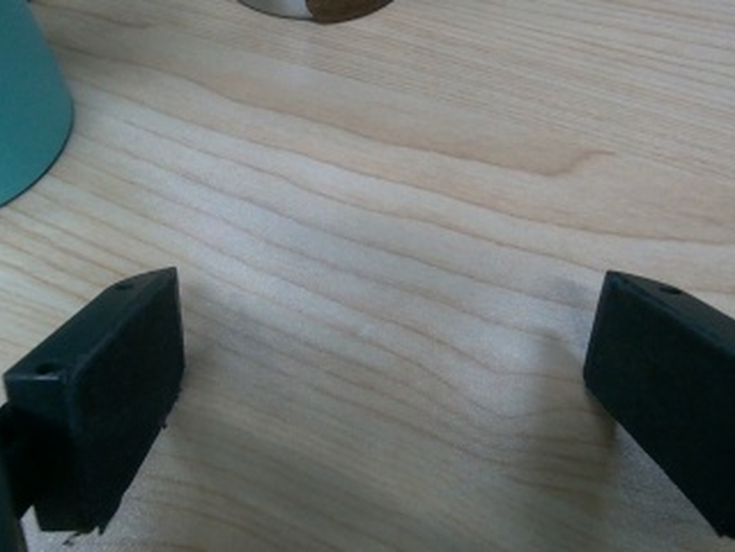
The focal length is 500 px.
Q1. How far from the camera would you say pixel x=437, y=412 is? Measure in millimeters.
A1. 100 mm.

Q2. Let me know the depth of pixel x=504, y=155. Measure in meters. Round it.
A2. 0.13 m.

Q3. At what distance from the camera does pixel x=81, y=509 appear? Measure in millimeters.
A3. 60 mm.

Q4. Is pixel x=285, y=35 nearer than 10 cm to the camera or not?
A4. No.

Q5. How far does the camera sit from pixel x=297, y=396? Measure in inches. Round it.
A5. 4 in.

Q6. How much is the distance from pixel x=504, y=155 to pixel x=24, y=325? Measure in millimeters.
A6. 120 mm.

